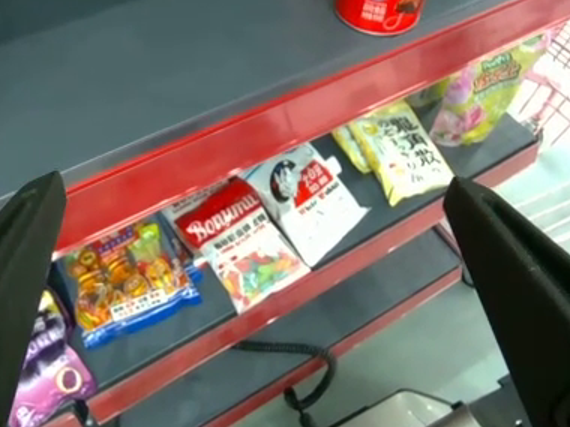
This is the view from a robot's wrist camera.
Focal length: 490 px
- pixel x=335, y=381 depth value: 116.3 centimeters
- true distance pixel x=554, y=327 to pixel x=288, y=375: 102.5 centimeters
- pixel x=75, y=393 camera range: 59.1 centimeters
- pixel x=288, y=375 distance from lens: 106.4 centimeters
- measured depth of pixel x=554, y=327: 9.3 centimeters
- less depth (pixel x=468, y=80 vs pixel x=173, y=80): pixel x=173, y=80
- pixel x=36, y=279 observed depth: 10.1 centimeters
